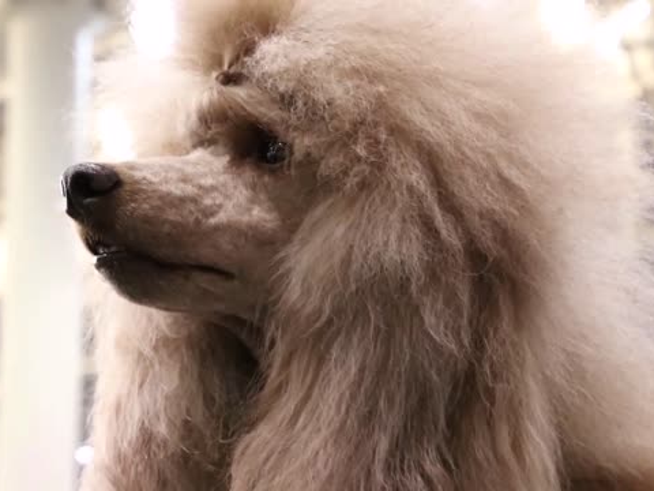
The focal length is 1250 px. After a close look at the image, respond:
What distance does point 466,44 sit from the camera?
77 centimetres

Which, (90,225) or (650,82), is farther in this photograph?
(650,82)

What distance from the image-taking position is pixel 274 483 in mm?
714

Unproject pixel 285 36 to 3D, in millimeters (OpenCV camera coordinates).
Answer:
(-26, -129, 775)

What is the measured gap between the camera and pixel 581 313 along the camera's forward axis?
2.51ft

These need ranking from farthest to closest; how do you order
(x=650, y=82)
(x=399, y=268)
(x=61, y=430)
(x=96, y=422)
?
(x=61, y=430)
(x=650, y=82)
(x=96, y=422)
(x=399, y=268)

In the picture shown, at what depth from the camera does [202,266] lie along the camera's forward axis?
751 millimetres

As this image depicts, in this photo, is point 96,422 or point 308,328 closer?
point 308,328

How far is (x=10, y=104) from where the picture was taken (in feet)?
6.64

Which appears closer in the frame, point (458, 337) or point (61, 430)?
point (458, 337)

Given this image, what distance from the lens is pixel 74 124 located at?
1.19m

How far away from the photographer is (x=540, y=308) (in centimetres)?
74

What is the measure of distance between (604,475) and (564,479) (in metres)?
0.03

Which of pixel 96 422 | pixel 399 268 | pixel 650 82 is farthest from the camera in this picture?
pixel 650 82

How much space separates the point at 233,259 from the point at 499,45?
0.21 meters

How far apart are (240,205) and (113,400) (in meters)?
0.17

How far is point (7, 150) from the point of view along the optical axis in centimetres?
197

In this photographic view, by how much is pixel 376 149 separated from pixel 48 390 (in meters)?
1.13

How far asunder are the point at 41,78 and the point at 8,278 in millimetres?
295

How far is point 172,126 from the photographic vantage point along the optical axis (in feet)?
2.77

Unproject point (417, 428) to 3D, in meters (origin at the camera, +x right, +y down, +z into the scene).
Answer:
(0.05, 0.10, 0.71)

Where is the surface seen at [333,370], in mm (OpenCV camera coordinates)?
(4, 72, 725)

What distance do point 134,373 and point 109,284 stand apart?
77 mm
